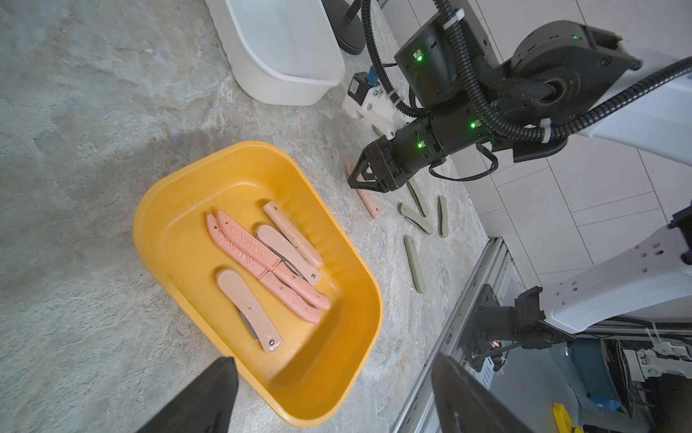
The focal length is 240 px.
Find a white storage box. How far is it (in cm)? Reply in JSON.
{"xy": [285, 89], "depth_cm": 30.7}
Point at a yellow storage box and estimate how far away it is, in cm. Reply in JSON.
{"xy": [180, 180], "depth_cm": 19.4}
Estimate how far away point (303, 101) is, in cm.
35.6
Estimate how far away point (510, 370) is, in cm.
53.4
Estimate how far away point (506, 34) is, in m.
0.527
